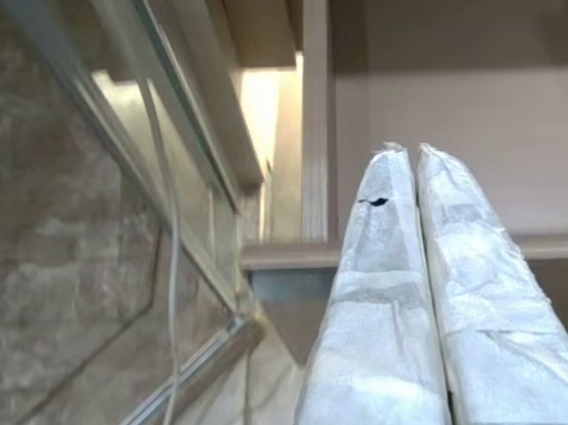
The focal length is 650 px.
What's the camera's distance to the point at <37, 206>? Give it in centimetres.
78.8
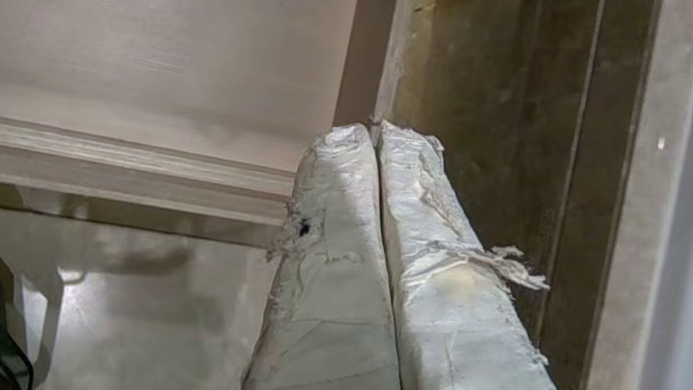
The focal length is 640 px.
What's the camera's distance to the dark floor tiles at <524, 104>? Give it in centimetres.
53.6
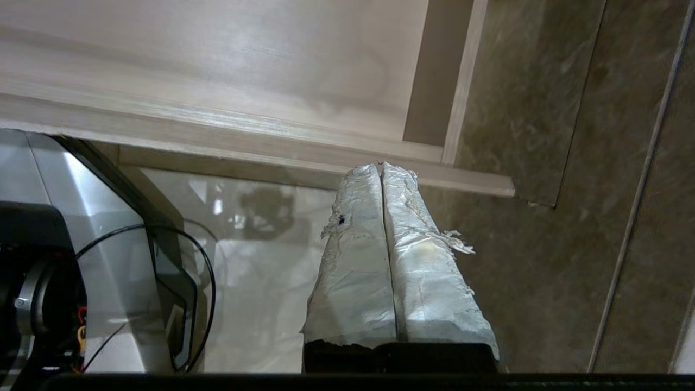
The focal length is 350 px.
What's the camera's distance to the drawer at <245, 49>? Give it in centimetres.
40.1
